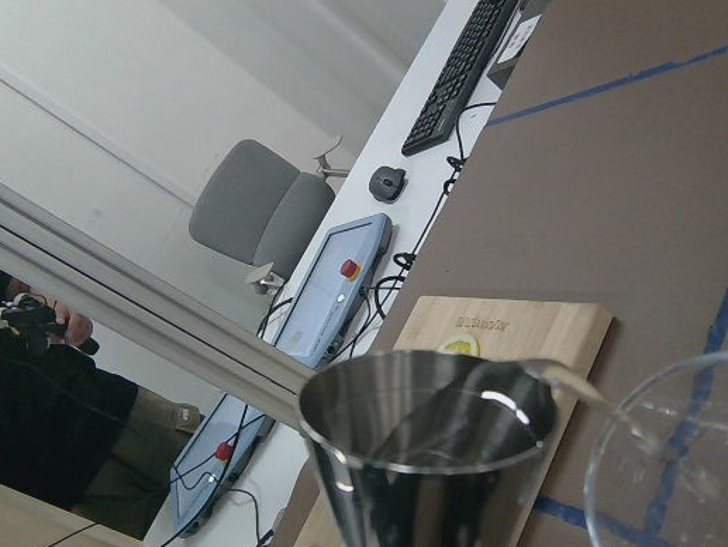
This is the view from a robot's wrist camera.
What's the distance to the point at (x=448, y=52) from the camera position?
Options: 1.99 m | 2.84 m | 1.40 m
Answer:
1.40 m
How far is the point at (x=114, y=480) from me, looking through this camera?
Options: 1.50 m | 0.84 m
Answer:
1.50 m
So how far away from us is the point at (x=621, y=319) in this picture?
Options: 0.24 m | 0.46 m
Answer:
0.46 m
